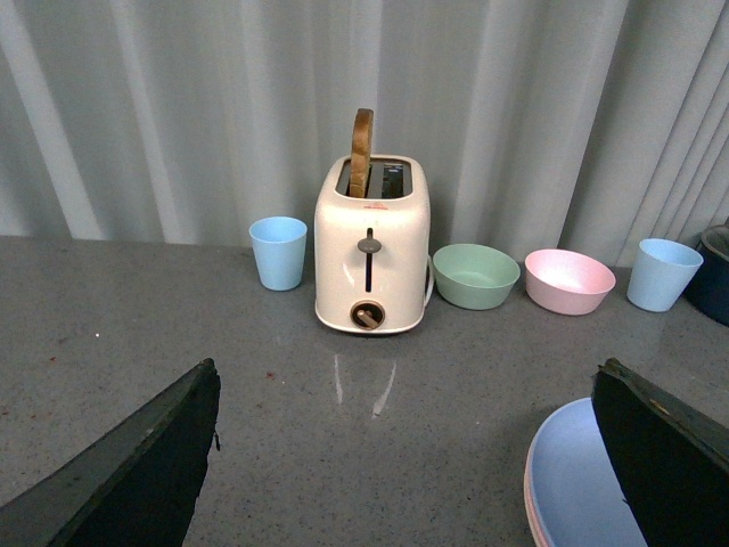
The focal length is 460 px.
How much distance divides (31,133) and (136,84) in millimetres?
213

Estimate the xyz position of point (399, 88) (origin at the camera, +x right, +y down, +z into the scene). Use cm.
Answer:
(4.9, -26.6, 63.0)

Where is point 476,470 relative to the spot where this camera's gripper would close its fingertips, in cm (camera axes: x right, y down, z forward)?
(9.2, 14.9, 30.5)

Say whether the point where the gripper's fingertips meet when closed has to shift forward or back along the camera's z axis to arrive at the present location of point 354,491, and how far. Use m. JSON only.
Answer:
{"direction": "forward", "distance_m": 0.284}

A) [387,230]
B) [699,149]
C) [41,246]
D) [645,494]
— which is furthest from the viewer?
[41,246]

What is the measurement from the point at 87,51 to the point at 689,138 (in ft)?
2.733

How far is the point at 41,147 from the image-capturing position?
0.676 m

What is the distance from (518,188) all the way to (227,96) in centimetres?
44.7

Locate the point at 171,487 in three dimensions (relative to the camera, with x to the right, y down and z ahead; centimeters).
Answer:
(-3.4, 3.6, 7.9)

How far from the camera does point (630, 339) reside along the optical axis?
22.74 inches

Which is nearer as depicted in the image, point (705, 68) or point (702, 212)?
point (705, 68)

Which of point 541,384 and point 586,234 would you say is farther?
point 586,234

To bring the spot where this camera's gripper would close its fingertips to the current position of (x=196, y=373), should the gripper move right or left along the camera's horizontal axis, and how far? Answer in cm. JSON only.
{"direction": "left", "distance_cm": 4.3}

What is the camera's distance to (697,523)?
0.074 meters

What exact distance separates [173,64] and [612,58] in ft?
1.922

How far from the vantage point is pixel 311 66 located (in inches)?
24.44

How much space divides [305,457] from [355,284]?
189 millimetres

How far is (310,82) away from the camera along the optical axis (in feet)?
2.074

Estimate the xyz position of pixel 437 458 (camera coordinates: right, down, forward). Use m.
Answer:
(0.068, 0.164, 0.416)

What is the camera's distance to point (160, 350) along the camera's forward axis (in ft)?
1.748

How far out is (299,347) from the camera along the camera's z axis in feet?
1.792

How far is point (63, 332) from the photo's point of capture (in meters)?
0.556

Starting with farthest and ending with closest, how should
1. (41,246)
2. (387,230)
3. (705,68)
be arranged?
(41,246), (705,68), (387,230)

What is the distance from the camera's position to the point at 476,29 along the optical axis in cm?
56.3

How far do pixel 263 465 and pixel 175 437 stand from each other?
358 millimetres

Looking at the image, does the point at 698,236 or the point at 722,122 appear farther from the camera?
the point at 698,236

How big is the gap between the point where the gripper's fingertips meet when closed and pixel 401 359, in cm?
43.8
